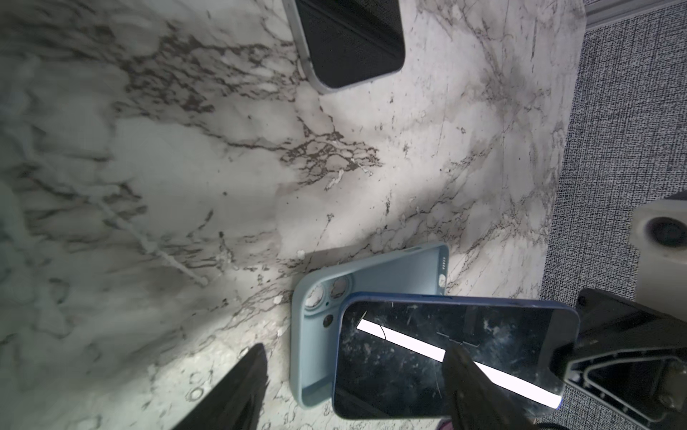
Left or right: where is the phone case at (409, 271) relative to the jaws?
Right!

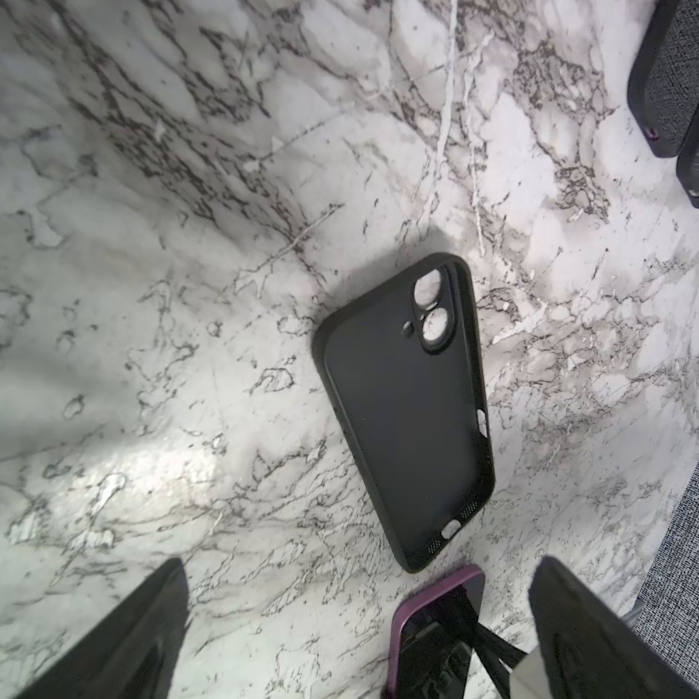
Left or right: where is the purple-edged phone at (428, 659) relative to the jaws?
Right!

